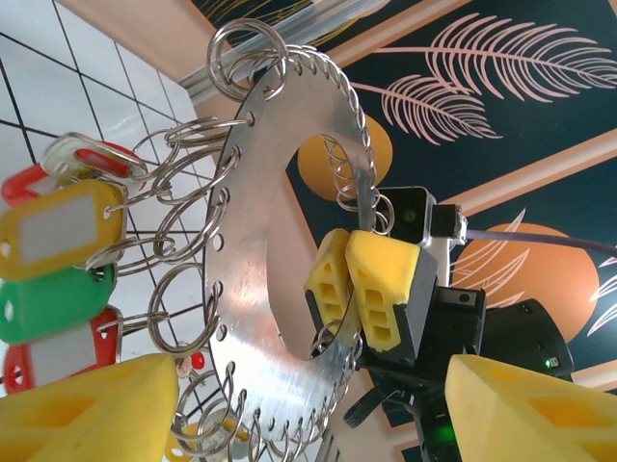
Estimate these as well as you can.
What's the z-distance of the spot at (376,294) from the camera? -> 18 cm
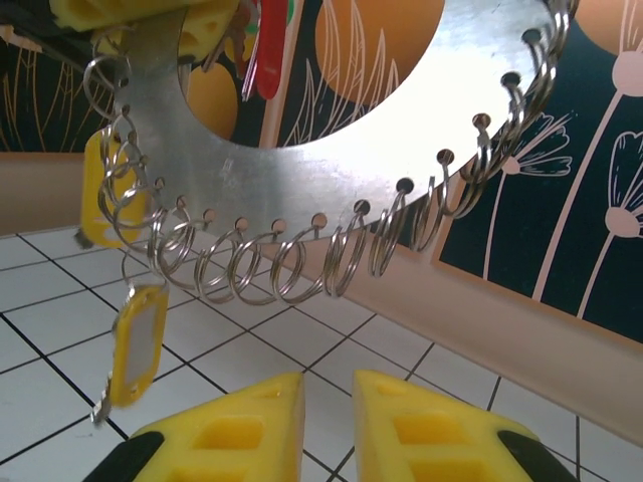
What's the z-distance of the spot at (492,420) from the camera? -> 7 cm
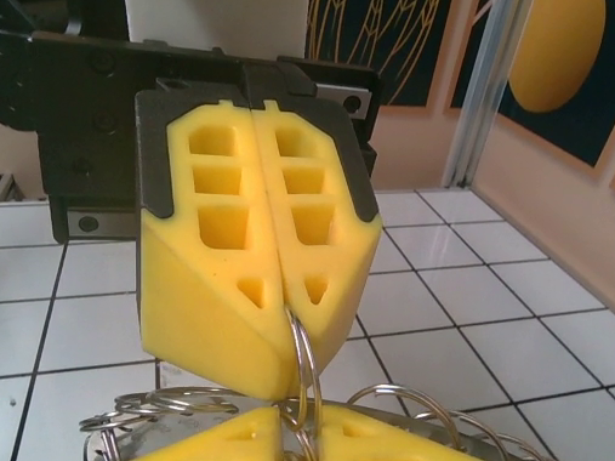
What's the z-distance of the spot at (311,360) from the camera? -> 8 cm
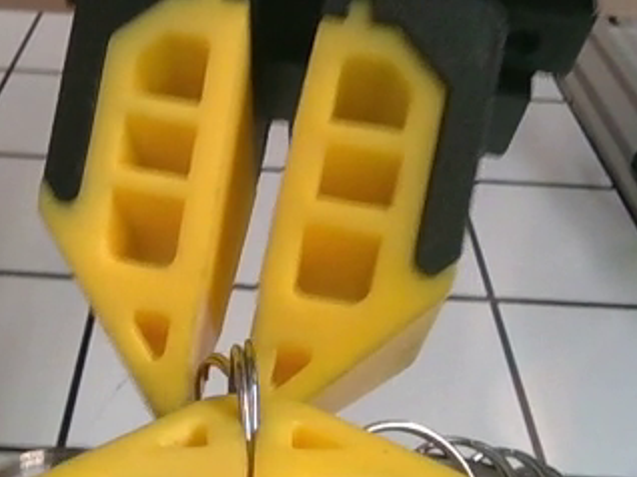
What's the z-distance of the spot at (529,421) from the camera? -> 37 cm
